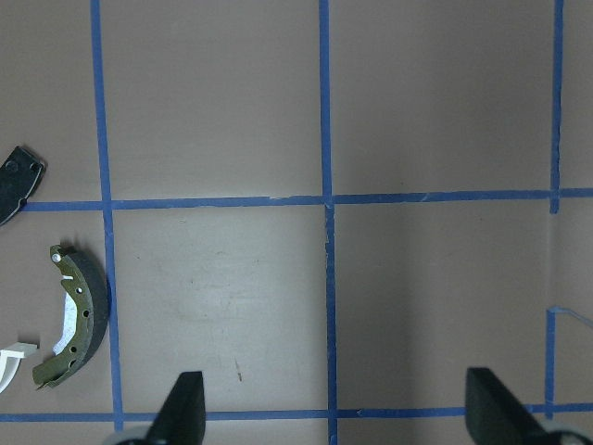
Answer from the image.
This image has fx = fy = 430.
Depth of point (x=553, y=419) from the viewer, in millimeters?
I'd say 478 millimeters.
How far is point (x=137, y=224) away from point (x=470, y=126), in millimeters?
About 371 millimeters apart.
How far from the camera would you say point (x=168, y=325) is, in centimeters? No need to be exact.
Roughly 47 centimeters.
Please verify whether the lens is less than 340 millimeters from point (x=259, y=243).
no
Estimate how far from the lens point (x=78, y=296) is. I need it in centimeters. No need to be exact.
Around 45 centimeters.
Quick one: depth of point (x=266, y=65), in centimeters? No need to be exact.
Depth: 45 centimeters.
